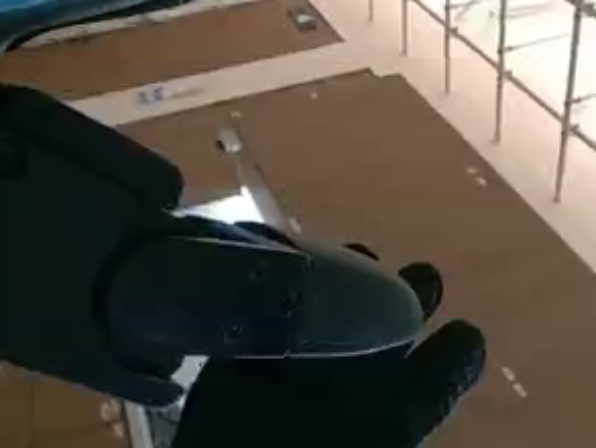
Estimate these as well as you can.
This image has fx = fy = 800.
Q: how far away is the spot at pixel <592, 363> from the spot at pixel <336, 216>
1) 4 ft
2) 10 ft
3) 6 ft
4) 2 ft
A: 1
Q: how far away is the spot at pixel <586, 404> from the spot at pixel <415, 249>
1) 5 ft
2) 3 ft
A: 2
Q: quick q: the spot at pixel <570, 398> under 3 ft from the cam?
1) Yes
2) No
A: 2
